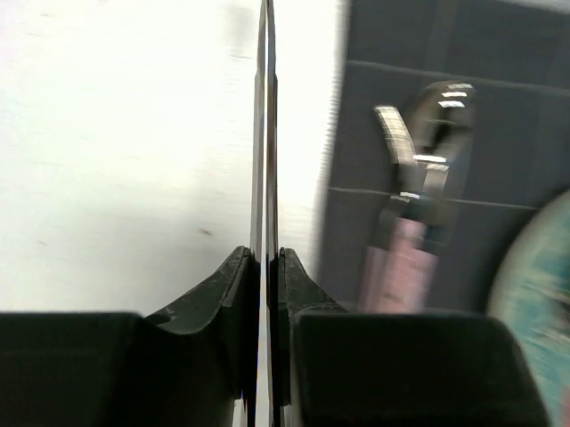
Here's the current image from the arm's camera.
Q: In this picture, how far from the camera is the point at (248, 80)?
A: 0.238 m
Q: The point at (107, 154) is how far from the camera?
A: 0.238 m
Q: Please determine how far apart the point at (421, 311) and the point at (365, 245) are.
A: 0.069 m
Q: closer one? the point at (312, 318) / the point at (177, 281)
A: the point at (312, 318)
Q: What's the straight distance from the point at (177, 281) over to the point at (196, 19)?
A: 0.181 m
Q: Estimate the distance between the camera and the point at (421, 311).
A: 0.262 m
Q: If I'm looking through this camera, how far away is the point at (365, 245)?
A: 0.253 m
